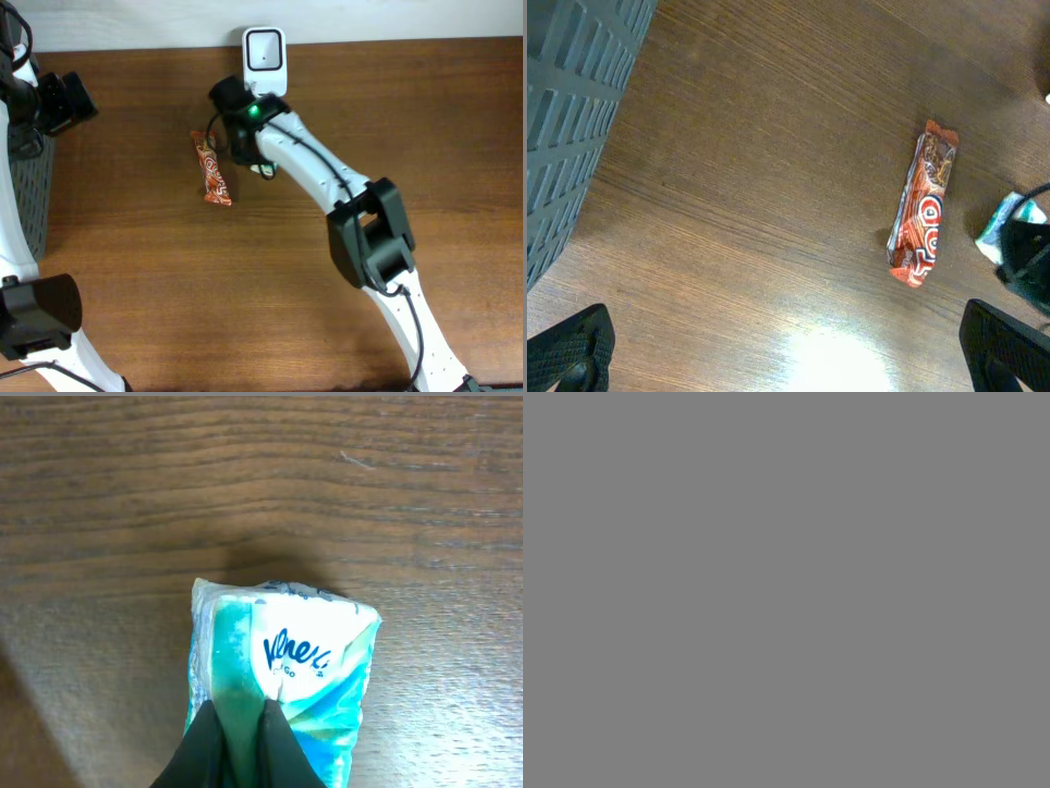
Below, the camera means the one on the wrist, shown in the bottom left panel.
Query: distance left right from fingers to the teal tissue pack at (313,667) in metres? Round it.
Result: right by 0.02
